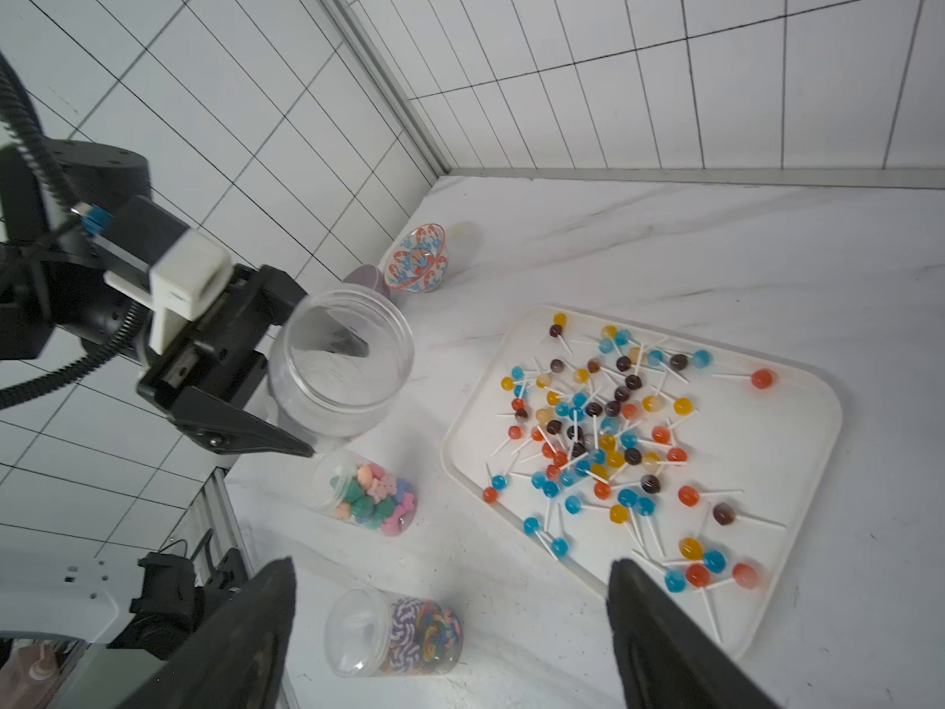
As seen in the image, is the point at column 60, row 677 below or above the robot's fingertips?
Below.
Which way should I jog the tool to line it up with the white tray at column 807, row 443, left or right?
Right.
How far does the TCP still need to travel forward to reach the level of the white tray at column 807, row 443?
Approximately 17.3 cm.
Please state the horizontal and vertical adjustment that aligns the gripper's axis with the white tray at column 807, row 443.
26.0 cm to the right, then 9.6 cm down.
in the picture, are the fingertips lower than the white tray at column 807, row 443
Yes.
